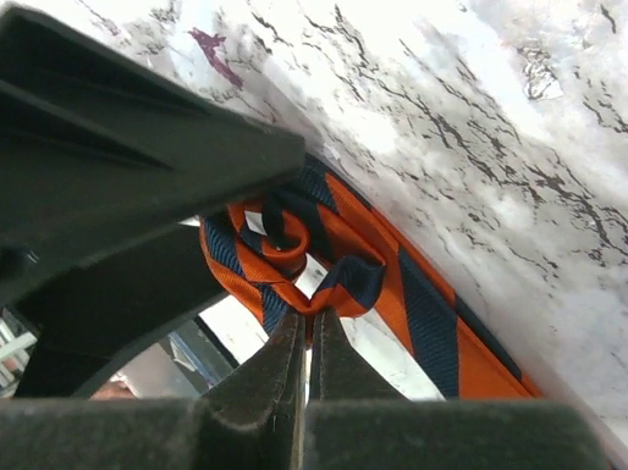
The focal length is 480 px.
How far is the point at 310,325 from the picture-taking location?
0.13 metres

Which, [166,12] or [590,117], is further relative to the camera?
[166,12]

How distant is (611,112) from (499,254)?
0.148 ft

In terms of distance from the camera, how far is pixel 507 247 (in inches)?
4.64

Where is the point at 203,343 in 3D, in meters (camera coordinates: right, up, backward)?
(-0.085, -0.083, -0.368)

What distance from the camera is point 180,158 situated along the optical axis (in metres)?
0.13

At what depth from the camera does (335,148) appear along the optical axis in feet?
0.48

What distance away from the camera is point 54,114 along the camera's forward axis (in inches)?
4.54

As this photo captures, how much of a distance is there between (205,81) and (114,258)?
0.07 m

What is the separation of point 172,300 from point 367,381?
11.2 cm

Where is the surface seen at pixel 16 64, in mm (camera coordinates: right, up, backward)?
(-74, 42, -122)

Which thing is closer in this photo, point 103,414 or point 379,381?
point 103,414

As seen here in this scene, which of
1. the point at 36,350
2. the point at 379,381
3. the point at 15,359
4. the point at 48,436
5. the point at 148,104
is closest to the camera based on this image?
the point at 48,436

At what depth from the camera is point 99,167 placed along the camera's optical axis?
0.12 metres

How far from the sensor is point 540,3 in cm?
8.6

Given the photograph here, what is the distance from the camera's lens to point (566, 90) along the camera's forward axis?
90mm

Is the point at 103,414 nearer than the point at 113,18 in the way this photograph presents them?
Yes

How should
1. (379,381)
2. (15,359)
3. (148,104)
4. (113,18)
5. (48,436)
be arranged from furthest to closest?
1. (15,359)
2. (113,18)
3. (148,104)
4. (379,381)
5. (48,436)

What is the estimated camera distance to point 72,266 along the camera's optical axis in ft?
0.36

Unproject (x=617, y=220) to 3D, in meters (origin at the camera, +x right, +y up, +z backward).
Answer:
(0.062, 0.003, -0.095)

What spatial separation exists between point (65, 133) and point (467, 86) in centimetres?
9.6

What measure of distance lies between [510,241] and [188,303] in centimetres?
11.5
